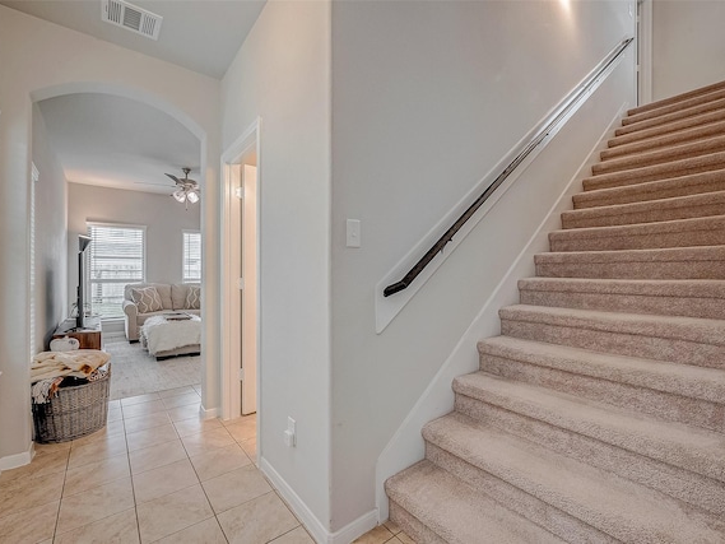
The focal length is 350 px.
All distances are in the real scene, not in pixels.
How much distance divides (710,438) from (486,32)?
7.57 feet

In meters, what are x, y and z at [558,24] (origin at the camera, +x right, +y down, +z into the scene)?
(1.59, -2.01, 2.93)

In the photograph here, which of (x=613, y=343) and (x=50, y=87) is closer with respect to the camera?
(x=613, y=343)

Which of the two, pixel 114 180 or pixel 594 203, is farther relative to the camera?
pixel 114 180

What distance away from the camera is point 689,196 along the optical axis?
2.25 metres

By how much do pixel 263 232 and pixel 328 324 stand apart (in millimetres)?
898

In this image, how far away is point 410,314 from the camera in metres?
1.78

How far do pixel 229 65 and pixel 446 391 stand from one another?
281cm

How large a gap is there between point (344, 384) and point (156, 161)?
5.09 metres

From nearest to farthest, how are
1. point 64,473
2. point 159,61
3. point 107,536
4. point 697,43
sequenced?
point 107,536 < point 64,473 < point 159,61 < point 697,43

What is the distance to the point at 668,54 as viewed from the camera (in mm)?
4907

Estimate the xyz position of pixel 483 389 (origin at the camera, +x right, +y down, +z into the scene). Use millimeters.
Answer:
(620, 604, 1843)

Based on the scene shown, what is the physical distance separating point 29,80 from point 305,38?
74.7 inches

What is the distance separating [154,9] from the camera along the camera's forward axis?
2.14 metres

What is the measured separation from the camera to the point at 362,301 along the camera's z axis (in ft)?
5.28

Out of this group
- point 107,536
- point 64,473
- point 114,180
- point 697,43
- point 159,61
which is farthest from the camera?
point 114,180

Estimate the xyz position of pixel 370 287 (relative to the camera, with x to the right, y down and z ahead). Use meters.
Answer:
(0.03, 0.07, 1.63)

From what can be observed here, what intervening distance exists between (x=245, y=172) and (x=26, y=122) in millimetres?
1382

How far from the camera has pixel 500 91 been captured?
231cm

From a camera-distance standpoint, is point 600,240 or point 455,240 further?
point 600,240

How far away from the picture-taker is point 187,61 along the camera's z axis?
2660 millimetres

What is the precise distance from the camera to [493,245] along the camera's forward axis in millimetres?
2275

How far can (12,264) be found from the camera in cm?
208
